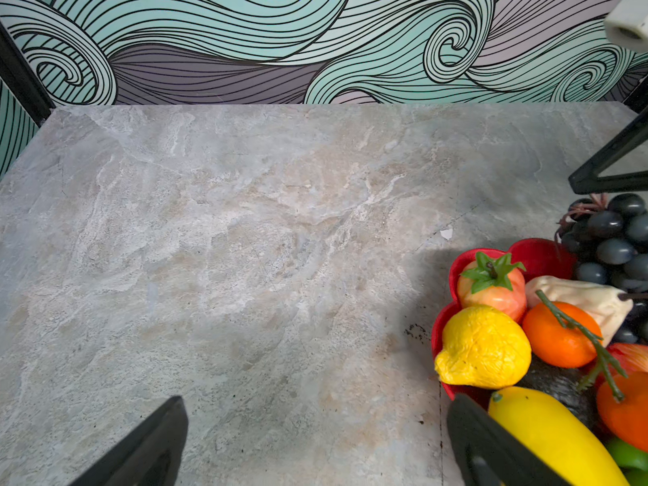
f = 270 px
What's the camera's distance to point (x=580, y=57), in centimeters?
56.8 centimetres or so.

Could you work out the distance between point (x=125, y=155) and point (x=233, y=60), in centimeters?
approx 23.4 centimetres

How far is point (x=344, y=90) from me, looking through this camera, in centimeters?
Depth: 54.1 centimetres.

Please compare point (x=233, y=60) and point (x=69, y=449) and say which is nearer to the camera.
Point (x=69, y=449), by the look of it.

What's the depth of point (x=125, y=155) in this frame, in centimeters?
I'd estimate 39.3 centimetres.

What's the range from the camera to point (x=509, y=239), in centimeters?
Depth: 35.5 centimetres.

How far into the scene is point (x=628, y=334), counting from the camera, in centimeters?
Roughly 21.1 centimetres from the viewpoint.

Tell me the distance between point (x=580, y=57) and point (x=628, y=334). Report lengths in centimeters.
My estimate is 61.7 centimetres.

